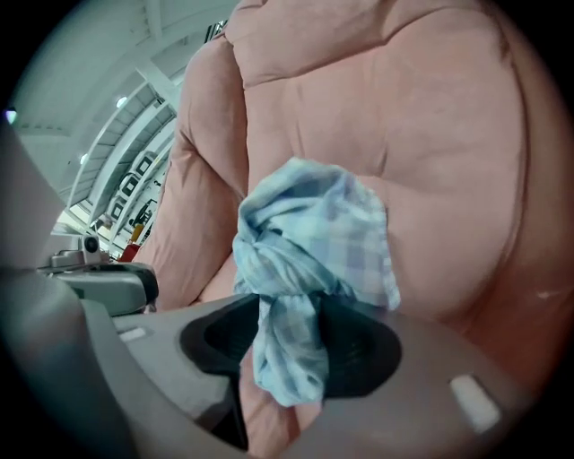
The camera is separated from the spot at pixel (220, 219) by 25.5 centimetres.
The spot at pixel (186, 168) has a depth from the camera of 22.2 centimetres.
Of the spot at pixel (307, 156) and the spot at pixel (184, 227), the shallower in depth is the spot at pixel (307, 156).
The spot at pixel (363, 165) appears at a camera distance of 12.1 centimetres.
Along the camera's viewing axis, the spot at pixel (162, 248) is 21.3 centimetres out.
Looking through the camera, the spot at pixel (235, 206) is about 27.1 centimetres away.
